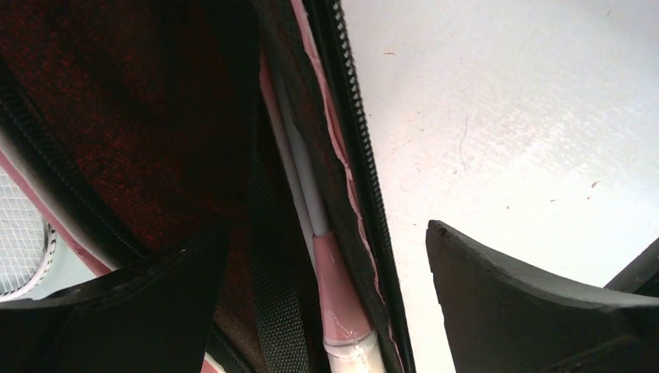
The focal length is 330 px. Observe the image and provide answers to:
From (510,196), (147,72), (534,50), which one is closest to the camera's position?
(147,72)

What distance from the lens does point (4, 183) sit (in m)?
0.28

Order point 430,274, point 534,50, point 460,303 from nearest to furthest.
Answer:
point 460,303, point 534,50, point 430,274

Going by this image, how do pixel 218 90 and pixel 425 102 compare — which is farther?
pixel 425 102

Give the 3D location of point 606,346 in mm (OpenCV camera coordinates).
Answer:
(46, 26, 55)

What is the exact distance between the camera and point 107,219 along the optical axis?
135 mm

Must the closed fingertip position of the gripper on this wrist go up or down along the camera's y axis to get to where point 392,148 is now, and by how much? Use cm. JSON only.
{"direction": "up", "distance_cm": 4.4}

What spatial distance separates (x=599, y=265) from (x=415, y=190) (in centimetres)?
13.6

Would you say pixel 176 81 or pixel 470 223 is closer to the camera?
pixel 176 81

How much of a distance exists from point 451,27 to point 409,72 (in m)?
0.03

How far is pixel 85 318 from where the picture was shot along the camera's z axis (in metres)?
0.06

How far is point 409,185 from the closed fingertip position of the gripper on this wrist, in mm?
99

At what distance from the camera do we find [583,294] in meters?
0.07

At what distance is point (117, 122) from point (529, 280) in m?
0.16

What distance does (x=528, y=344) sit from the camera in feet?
0.24

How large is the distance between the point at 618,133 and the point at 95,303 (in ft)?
0.86

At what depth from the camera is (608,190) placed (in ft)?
0.69

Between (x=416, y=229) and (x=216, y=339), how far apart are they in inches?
5.87

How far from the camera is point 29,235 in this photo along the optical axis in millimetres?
298

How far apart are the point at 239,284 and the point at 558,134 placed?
0.20 metres

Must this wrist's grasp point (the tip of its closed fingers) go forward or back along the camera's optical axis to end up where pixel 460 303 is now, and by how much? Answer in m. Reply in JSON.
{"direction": "back", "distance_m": 0.039}

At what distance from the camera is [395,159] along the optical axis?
226mm

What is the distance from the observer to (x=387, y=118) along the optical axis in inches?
8.58

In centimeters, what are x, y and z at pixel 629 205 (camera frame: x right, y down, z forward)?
(19.0, 1.1, 21.1)

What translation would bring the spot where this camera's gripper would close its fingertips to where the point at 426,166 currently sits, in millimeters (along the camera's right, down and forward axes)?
(65, -32, 74)

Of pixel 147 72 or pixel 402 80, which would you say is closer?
pixel 147 72

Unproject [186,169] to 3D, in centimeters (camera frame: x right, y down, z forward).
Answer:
(-6.4, -0.8, 14.8)
